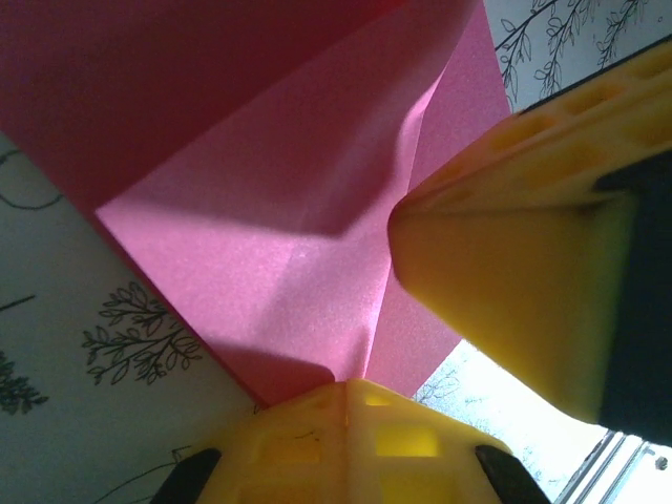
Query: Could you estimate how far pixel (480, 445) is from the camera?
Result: Approximately 6.3 cm.
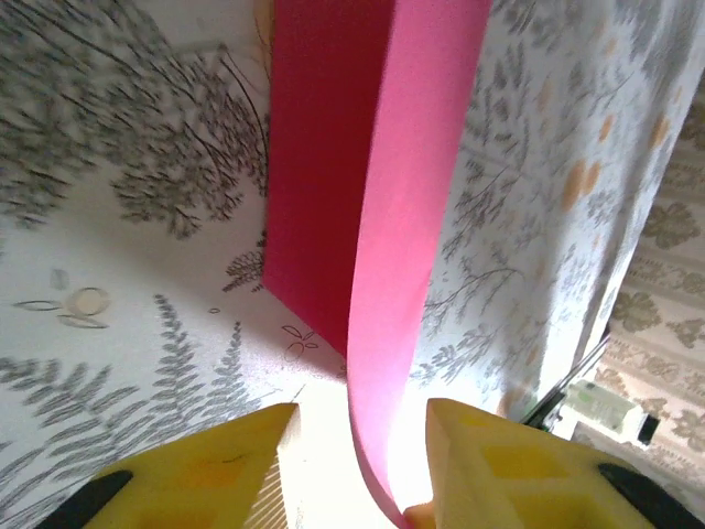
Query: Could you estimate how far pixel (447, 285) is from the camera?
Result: Approximately 22.6 cm.
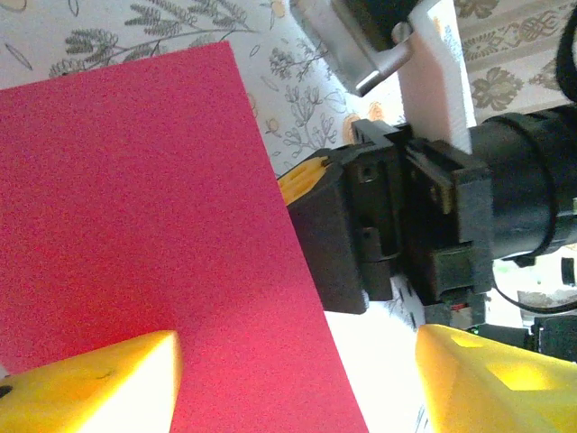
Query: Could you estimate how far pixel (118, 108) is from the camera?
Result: Approximately 8.4 cm.
